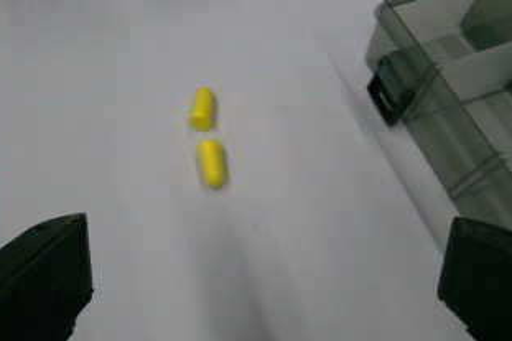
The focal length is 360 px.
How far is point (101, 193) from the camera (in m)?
0.197
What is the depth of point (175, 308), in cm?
17.0
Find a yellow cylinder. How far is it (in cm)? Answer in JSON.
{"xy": [209, 157], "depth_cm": 18.7}
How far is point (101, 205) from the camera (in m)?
0.194
